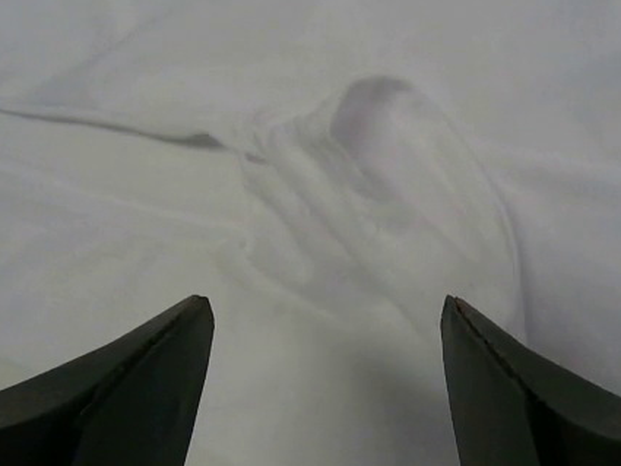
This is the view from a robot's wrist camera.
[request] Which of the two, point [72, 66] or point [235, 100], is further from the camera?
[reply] point [72, 66]
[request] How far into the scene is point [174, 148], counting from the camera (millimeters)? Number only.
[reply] 263
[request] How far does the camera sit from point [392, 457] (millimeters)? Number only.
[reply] 224
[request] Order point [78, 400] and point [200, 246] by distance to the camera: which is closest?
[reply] point [78, 400]
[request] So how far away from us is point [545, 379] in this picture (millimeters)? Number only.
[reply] 89
